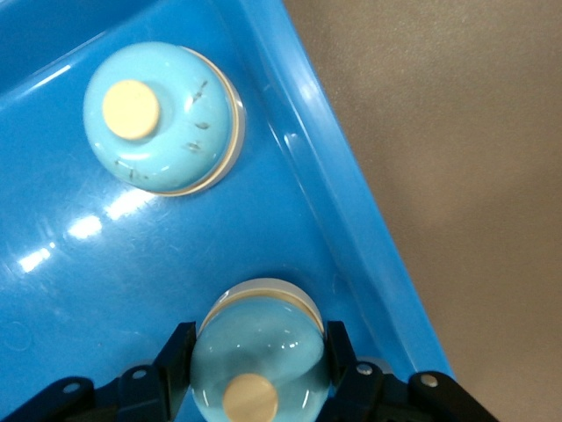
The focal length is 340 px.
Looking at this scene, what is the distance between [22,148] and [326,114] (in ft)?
0.494

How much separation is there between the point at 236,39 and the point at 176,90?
4.4cm

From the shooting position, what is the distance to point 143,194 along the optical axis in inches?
6.50

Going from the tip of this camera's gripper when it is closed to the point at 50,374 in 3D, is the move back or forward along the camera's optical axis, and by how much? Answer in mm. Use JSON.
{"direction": "forward", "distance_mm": 19}

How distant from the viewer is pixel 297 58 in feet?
0.396

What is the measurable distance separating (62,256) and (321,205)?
0.135m

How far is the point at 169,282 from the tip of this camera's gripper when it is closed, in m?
0.053

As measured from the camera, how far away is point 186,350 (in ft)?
0.449

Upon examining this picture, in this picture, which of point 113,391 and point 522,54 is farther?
point 522,54

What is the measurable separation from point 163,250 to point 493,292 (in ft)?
0.525

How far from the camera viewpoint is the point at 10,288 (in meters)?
0.177

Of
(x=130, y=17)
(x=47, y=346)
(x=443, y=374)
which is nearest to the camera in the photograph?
(x=443, y=374)

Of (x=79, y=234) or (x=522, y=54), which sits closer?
(x=522, y=54)

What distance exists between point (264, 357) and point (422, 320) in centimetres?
6.2

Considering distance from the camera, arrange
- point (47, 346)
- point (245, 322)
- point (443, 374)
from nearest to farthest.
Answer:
point (443, 374)
point (245, 322)
point (47, 346)

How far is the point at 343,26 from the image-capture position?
150 millimetres

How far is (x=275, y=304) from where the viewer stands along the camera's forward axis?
13.4 cm

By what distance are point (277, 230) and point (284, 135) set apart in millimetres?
44

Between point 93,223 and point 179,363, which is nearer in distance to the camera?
point 179,363

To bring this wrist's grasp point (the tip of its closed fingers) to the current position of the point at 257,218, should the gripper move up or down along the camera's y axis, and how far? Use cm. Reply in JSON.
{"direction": "up", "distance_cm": 5.7}

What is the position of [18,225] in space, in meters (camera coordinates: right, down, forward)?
(-0.135, 0.007, 0.172)

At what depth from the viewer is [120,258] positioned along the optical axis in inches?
6.71

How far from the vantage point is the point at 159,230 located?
0.167 m

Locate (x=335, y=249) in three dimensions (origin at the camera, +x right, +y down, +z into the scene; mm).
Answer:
(24, 17, 159)

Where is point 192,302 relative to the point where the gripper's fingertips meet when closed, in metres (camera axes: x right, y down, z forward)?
(-0.035, -0.014, 0.007)

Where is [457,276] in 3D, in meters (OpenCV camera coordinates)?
(0.082, 0.030, 0.160)

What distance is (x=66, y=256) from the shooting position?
172 millimetres
